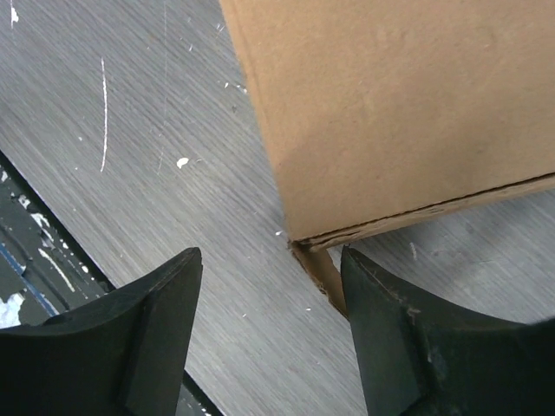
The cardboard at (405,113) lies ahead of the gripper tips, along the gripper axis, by 22 millimetres.
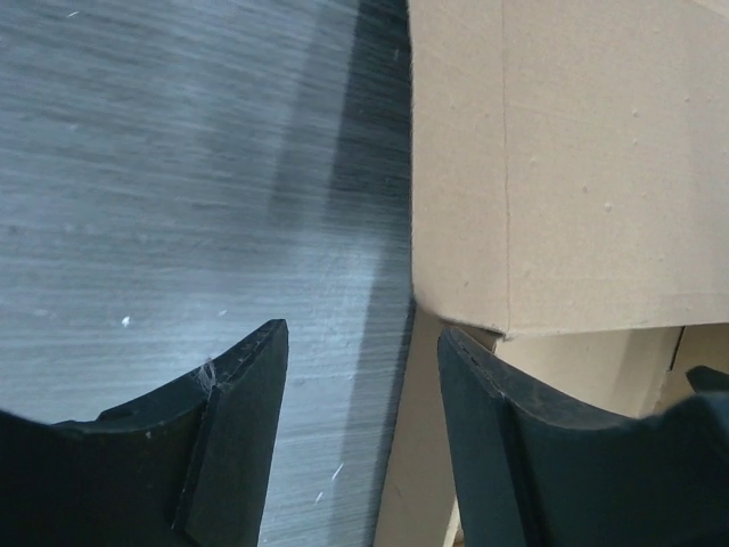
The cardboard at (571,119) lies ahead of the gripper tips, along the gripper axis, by 101 millimetres.
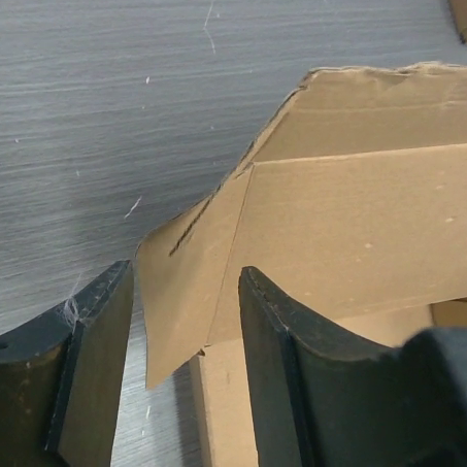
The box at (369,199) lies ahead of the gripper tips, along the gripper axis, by 51 millimetres.
